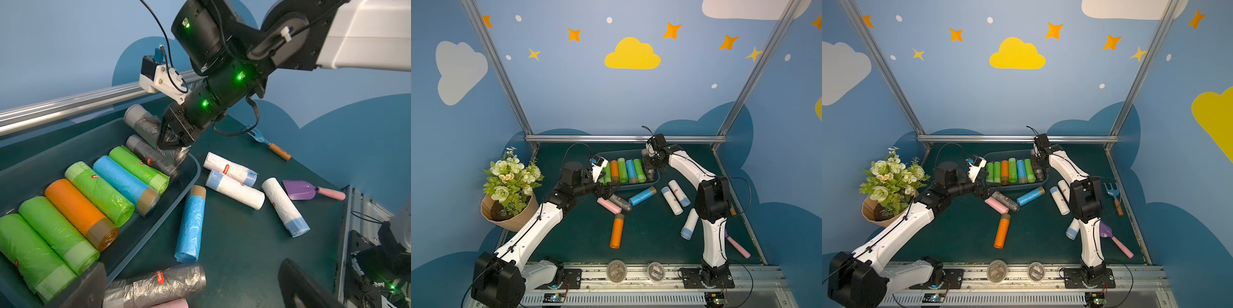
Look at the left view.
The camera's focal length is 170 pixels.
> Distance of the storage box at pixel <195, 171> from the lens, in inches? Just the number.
15
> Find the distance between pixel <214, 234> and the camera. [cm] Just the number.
37
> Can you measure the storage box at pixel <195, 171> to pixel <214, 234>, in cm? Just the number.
13
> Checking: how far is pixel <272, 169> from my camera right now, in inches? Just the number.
23
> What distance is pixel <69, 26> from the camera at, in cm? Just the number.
35
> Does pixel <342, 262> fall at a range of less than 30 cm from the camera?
No.
